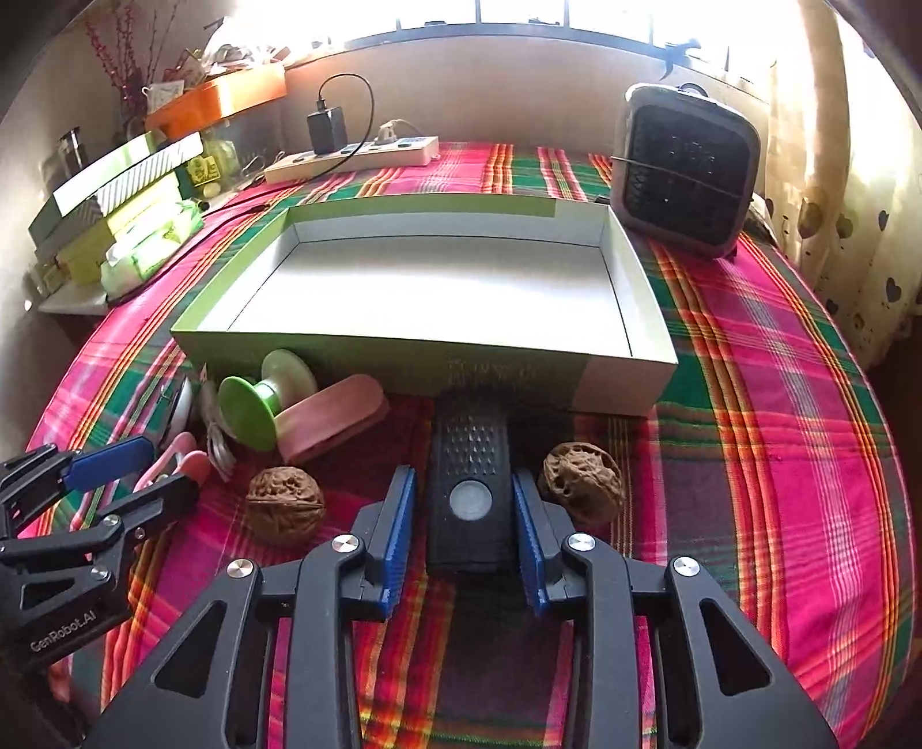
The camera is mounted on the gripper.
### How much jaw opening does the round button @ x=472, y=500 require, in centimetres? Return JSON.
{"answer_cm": 1.3}

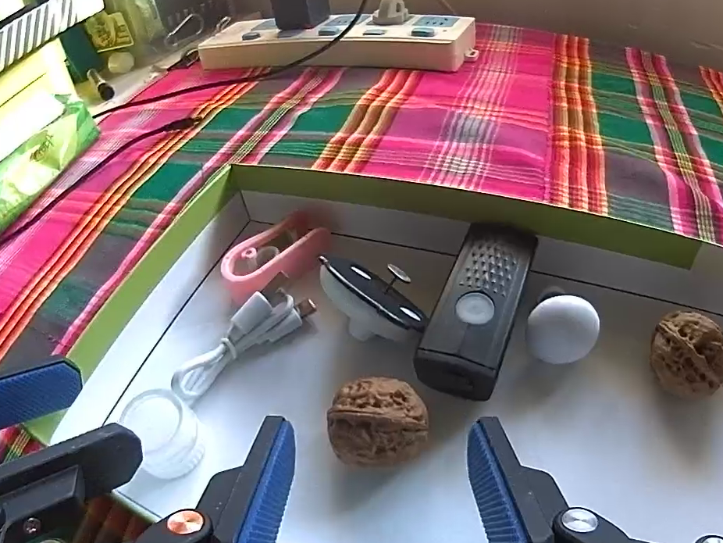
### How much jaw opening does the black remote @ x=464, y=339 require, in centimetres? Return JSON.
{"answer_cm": 2.5}

